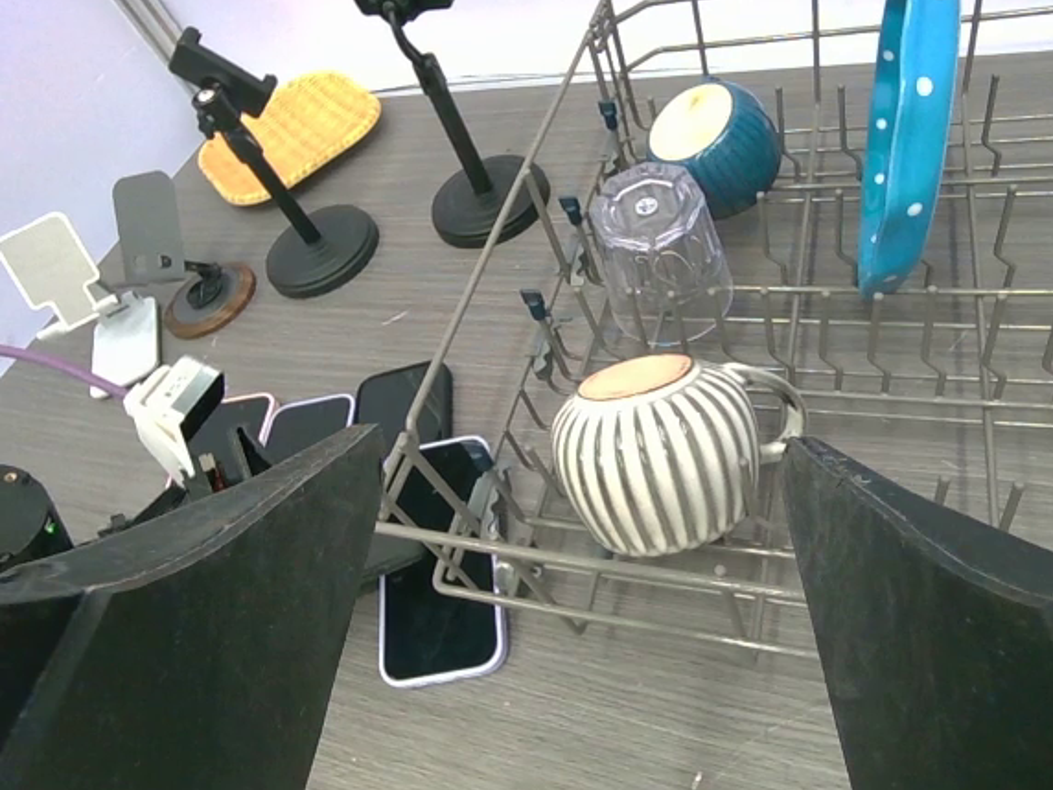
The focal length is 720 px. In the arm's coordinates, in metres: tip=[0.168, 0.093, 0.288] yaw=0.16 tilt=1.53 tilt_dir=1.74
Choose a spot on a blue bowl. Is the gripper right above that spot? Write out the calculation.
Blue bowl: pixel (713, 129)
Spot straight below the gripper: (733, 729)
Gap right in the image ≈ 0.039 m (as if seen from straight overhead; perspective puts the point's pixel left of the landing spot)
Gap up in the image ≈ 0.320 m
Image right, in the arm's axes = (cos(yaw), sin(yaw)) = (cos(0.16), sin(0.16)) = (0.987, 0.159)
Image up, in the arm's axes = (-sin(yaw), cos(yaw)) = (-0.159, 0.987)
Move = gap right × image right + gap up × image up = 0.039 × (0.987, 0.159) + 0.320 × (-0.159, 0.987) = (-0.012, 0.322) m
New position = tip + move = (0.168, 0.093) + (-0.012, 0.322) = (0.156, 0.415) m
Length of the move = √((-0.012)² + 0.322²) = 0.322 m
Lined up (within 0.02 m)? 0.322 ≥ 0.02, so no
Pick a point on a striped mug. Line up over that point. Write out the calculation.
Striped mug: pixel (656, 433)
Spot straight below the gripper: (733, 729)
Gap right in the image ≈ -0.007 m
Gap up in the image ≈ 0.091 m
Image right, in the arm's axes = (cos(yaw), sin(yaw)) = (cos(0.16), sin(0.16)) = (0.987, 0.159)
Image up, in the arm's axes = (-sin(yaw), cos(yaw)) = (-0.159, 0.987)
Move = gap right × image right + gap up × image up = -0.007 × (0.987, 0.159) + 0.091 × (-0.159, 0.987) = (-0.021, 0.089) m
New position = tip + move = (0.168, 0.093) + (-0.021, 0.089) = (0.147, 0.182) m
Length of the move = √((-0.021)² + 0.089²) = 0.091 m
Lined up already (within 0.02 m)? 0.091 ≥ 0.02, so no
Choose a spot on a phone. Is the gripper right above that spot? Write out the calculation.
Phone: pixel (439, 639)
Spot straight below the gripper: (733, 729)
Gap right in the image ≈ -0.161 m
Gap up in the image ≈ 0.051 m
Image right, in the arm's axes = (cos(yaw), sin(yaw)) = (cos(0.16), sin(0.16)) = (0.987, 0.159)
Image up, in the arm's axes = (-sin(yaw), cos(yaw)) = (-0.159, 0.987)
Move = gap right × image right + gap up × image up = -0.161 × (0.987, 0.159) + 0.051 × (-0.159, 0.987) = (-0.167, 0.025) m
New position = tip + move = (0.168, 0.093) + (-0.167, 0.025) = (0.001, 0.118) m
Length of the move = √((-0.167)² + 0.025²) = 0.169 m
Lined up (within 0.02 m)? 0.169 ≥ 0.02, so no
